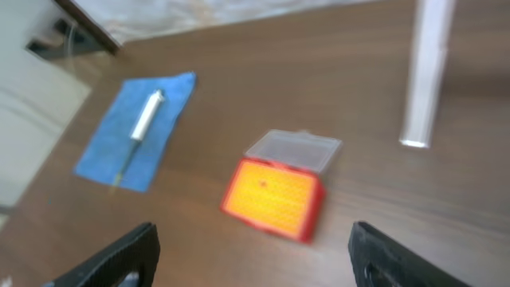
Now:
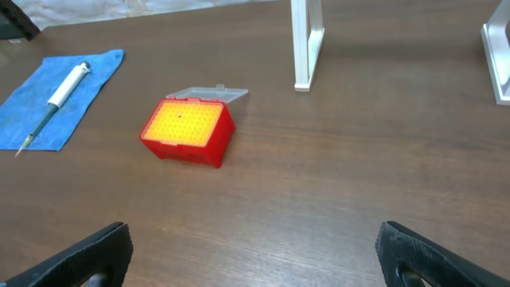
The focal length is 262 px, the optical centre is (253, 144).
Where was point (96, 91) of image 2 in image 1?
[173, 123]
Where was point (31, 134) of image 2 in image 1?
[120, 171]
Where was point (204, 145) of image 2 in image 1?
[296, 232]
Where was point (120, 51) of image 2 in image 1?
[191, 75]
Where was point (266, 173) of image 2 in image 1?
hidden
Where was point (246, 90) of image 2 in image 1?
[339, 141]
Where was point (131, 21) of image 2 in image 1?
[200, 35]
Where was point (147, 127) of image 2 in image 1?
[229, 195]
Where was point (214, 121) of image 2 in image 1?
[306, 199]
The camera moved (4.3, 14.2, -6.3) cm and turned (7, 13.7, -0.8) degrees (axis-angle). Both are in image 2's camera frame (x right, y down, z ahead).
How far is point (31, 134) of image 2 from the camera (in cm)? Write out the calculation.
Match in image 1: (120, 171)
Lens distortion: small
With the camera's turn undone = (120, 171) rotated by (-7, -13.7, 0.8) degrees = (23, 209)
Parallax in y = 209 − 134 = 75 px
Pixels from centre = 209 − 144 = 65 px
Depth = (focal length × move down − pixels from centre × move ahead) / parallax = (262 × 14.2 − 65 × (-6.3)) / 75 = (3720.4 − (-409.5)) / 75 = 4129.9 / 75 = 55.1 cm
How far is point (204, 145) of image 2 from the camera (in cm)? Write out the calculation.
Match in image 1: (296, 232)
Lens distortion: small
With the camera's turn undone = (296, 232) rotated by (-7, -13.7, 0.8) degrees = (232, 269)
Parallax in y = 269 − 145 = 124 px
Pixels from centre = 269 − 144 = 125 px
Depth = (focal length × move down − pixels from centre × move ahead) / parallax = (262 × 14.2 − 125 × (-6.3)) / 124 = (3720.4 − (-787.5)) / 124 = 4507.9 / 124 = 36.4 cm
